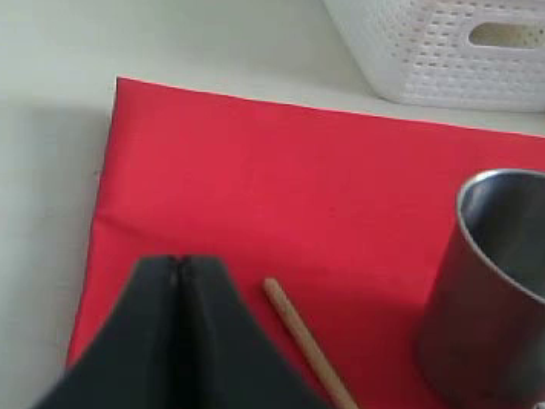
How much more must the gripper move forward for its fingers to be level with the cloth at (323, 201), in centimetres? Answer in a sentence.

Ignoring sideways offset, the cloth at (323, 201) is ahead of the fingertips along the approach axis by 24.7 centimetres.

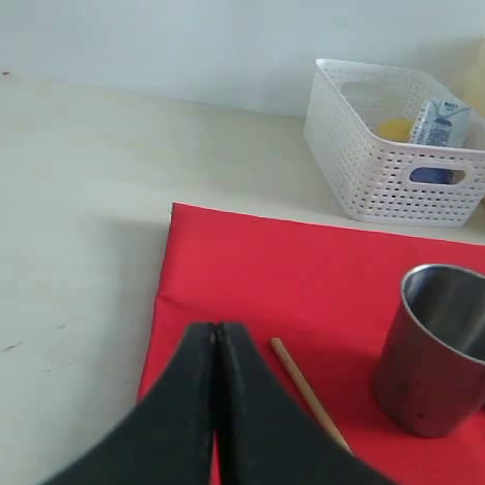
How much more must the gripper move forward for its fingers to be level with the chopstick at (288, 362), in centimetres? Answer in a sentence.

Ignoring sideways offset, the chopstick at (288, 362) is ahead of the fingertips along the approach axis by 17.3 centimetres.

